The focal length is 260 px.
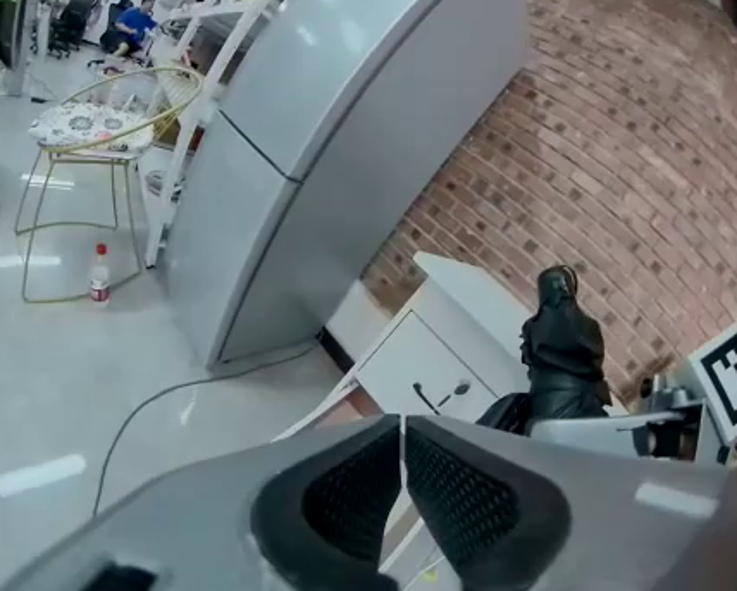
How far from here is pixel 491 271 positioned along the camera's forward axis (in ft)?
2.795

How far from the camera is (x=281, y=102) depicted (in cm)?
48.7

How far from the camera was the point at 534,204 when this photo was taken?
75.0 centimetres

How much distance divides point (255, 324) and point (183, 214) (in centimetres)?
44.7

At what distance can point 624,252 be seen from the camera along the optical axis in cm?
60.0

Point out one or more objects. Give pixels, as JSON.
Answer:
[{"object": "brick wall", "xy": [658, 147]}]

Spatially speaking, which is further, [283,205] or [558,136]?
[558,136]

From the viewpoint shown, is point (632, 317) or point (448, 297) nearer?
point (448, 297)

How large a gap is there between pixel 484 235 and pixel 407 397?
0.667 meters

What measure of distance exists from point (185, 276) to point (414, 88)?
868 millimetres

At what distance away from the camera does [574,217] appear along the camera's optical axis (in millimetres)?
682

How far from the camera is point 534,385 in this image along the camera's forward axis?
193mm

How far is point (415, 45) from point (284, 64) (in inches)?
12.03

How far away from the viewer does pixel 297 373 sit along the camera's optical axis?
40.09 inches

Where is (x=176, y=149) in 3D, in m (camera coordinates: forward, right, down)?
(0.708, -0.654, -0.477)

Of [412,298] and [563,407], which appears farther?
[412,298]

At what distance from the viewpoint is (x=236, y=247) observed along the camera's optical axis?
59.3 cm

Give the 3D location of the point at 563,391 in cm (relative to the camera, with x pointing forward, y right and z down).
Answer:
(16.8, 15.5, 8.0)
